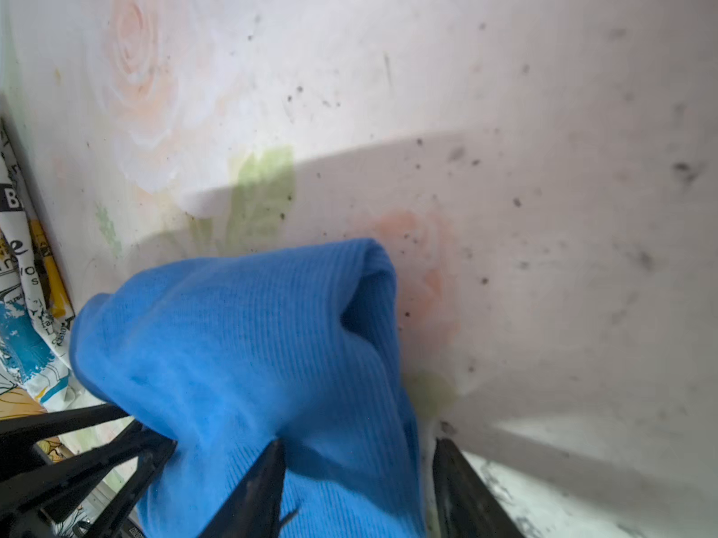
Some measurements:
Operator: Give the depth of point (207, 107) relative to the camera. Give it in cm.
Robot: 12.2 centimetres.
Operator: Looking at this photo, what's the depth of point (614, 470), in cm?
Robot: 7.4 centimetres.
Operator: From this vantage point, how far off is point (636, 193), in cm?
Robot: 6.2 centimetres.
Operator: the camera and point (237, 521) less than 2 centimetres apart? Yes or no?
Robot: No.
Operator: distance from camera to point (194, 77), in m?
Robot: 0.121 metres.
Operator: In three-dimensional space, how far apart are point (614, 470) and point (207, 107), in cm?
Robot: 17.1 centimetres.
